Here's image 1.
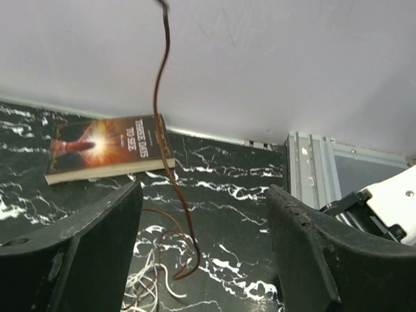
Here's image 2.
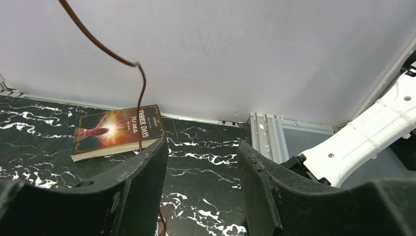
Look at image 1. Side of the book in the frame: left.
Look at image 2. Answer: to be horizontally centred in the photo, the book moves right.
